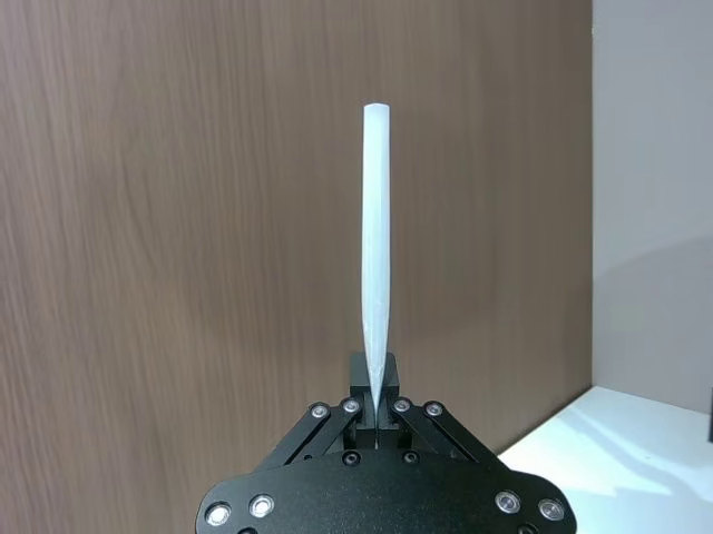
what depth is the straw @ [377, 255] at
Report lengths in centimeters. approx. 17.2 cm
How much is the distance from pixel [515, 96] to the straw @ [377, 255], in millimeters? approx. 473 mm
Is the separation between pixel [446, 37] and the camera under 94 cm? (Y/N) Y
